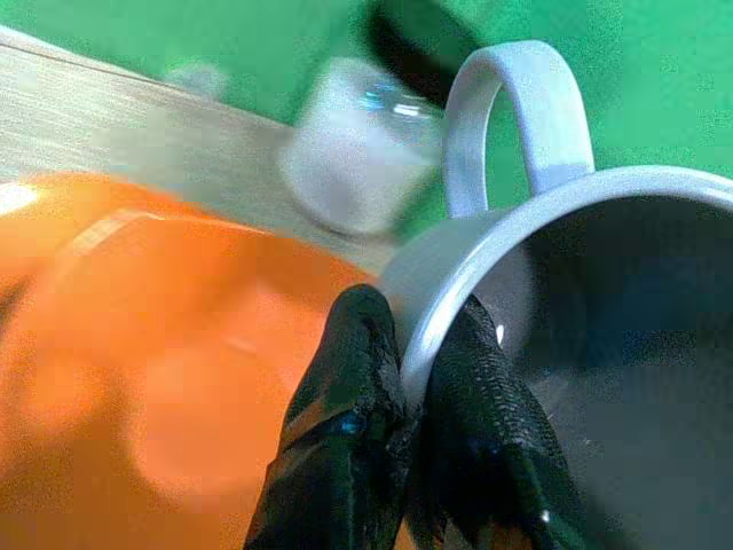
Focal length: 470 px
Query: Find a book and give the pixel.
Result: not in this picture
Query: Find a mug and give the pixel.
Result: [540, 264]
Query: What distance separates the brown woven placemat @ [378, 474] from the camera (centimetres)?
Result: not found
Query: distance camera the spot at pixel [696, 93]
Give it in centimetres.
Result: 20.2cm
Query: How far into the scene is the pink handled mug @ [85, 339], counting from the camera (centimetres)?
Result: not found
